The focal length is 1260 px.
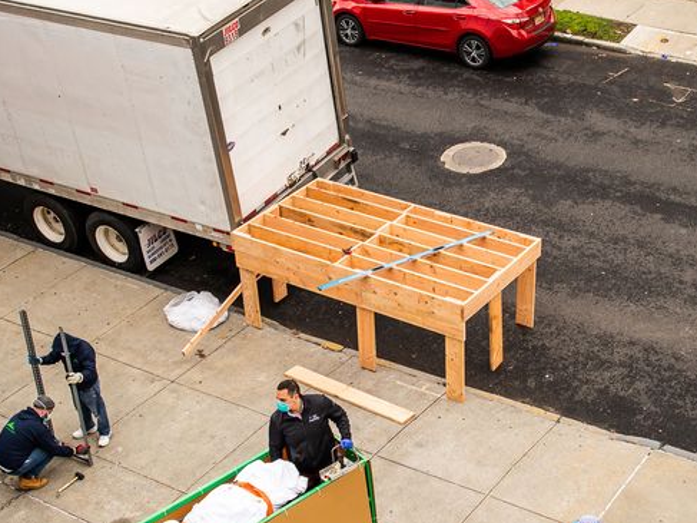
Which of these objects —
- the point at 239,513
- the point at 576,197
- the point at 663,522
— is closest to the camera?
the point at 239,513

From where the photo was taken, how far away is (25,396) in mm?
14117

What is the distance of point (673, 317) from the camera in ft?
47.8

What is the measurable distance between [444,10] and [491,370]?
9208 mm

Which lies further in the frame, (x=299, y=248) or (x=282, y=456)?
(x=299, y=248)

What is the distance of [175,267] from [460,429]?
5319mm

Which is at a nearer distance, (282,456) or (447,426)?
(282,456)

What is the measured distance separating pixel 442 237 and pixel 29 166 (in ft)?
18.0

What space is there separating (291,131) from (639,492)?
6.20 meters

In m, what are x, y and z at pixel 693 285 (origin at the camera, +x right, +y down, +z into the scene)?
(4.22, 0.29, 15.11)

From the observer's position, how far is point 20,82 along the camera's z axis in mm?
15457

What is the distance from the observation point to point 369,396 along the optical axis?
1360 cm

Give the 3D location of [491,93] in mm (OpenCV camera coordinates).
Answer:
(2361, -2750, 20662)

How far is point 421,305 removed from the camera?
1320 cm

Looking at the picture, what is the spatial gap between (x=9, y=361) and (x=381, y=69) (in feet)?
31.5

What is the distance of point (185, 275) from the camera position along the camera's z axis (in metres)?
16.5

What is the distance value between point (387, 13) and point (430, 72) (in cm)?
137

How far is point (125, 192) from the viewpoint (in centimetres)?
1546

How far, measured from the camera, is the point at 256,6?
1414cm

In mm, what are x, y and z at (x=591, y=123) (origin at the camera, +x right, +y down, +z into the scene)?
(3770, -2127, 19338)

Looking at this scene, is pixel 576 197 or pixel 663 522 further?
pixel 576 197

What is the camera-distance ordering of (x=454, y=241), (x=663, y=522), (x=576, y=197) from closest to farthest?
(x=663, y=522), (x=454, y=241), (x=576, y=197)

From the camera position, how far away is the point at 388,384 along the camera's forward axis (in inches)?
545
